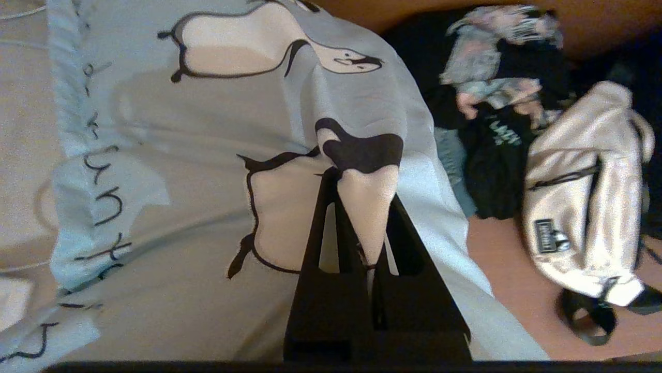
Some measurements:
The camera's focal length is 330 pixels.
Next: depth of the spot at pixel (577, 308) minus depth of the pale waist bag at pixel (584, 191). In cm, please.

About 7.0 cm.

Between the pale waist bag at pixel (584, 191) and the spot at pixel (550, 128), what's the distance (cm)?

About 9.5 cm.

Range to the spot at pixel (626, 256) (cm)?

About 43.0 cm.

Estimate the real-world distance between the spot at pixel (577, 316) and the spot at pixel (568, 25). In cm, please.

About 41.9 cm.

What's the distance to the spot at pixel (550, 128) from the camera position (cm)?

About 44.8 cm.

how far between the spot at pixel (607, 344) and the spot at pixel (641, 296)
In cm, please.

About 9.1 cm.

